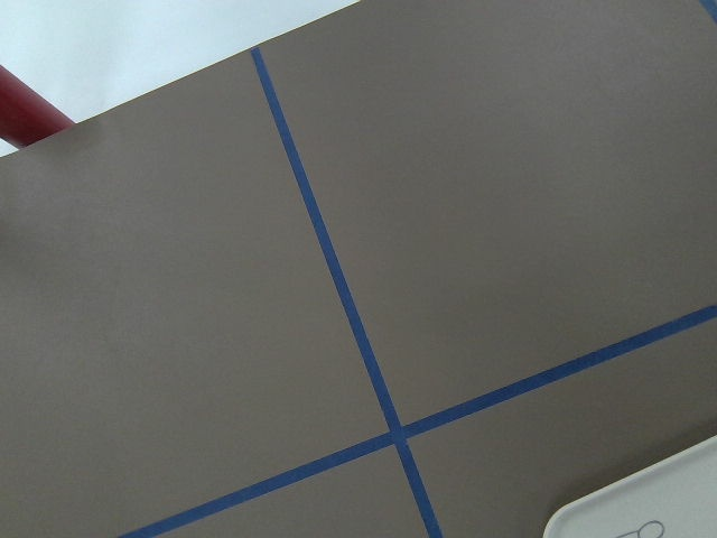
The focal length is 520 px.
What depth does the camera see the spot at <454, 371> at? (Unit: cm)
42.3
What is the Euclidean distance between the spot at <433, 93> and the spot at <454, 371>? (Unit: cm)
25.5
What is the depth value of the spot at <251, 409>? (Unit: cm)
43.9
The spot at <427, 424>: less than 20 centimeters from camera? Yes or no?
no
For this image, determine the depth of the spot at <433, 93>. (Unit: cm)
48.6
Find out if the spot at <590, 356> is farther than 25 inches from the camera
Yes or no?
no
